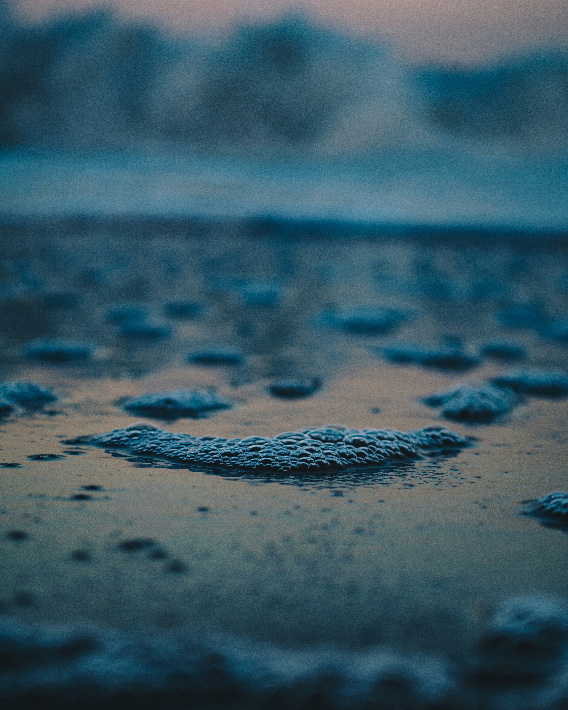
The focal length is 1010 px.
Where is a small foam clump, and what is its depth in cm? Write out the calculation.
Position in the image: (282, 447)
Opposite edges: (67, 441), (467, 444)
Span in pixels = sqrt((467 - 67)^2 + (444 - 441)^2) = 400 px
Real span: about 20.0 cm
Distance from the camera = focal length * real span / span in pixels = 1010 * 20.0 / 400 = 50.5 cm
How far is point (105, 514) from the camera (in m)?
0.434
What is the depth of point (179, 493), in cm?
45.5
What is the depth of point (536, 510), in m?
0.446
